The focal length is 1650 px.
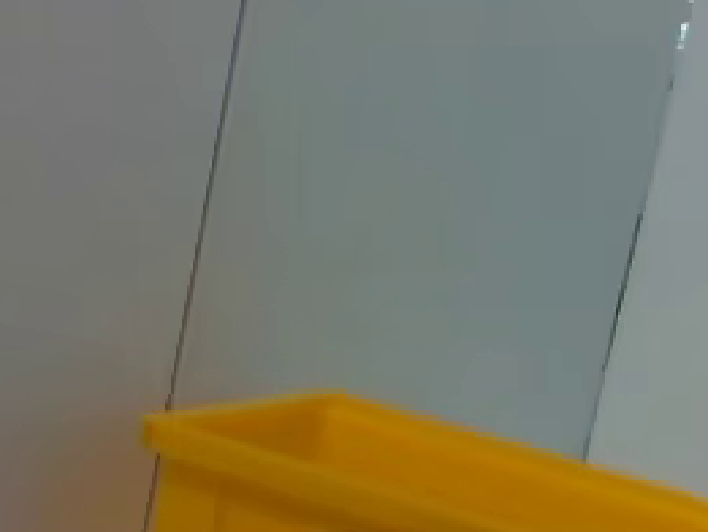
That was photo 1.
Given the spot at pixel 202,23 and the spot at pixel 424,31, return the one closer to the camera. spot at pixel 202,23
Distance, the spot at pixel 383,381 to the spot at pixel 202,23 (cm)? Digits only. 23.4
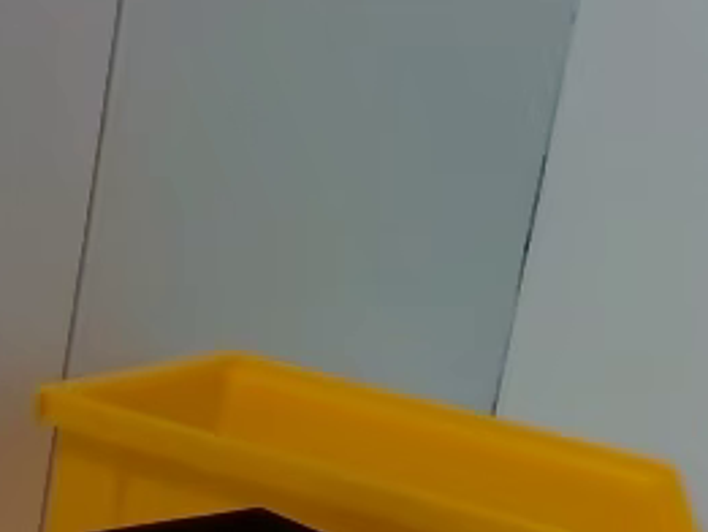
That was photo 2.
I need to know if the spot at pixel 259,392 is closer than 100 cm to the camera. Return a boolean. True
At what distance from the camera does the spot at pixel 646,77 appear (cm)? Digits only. 94.8
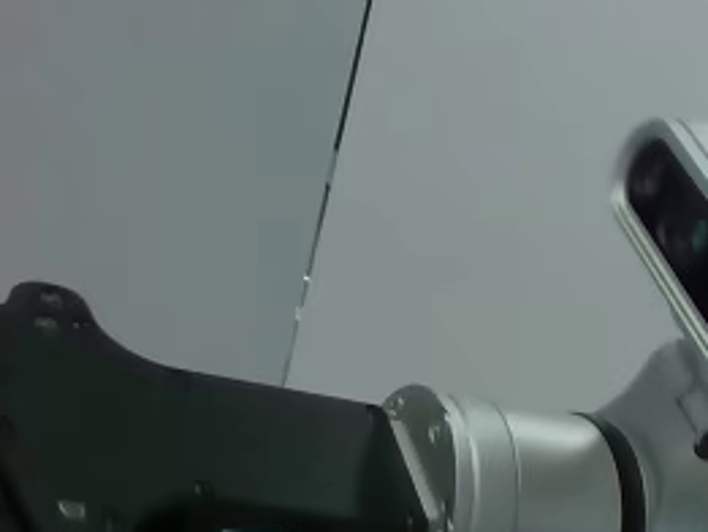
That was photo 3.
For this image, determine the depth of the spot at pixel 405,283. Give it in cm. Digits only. 93.1
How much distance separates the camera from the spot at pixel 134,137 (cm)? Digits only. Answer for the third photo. 76.9
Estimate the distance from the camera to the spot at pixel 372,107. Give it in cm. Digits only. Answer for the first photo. 71.6
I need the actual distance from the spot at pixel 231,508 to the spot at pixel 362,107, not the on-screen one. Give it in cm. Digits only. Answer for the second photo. 30.7
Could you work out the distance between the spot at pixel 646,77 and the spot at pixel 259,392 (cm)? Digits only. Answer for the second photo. 39.8
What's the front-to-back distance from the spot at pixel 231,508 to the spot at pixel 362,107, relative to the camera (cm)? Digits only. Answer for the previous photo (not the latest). 26.5
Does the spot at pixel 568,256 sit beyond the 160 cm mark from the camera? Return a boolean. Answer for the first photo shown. False
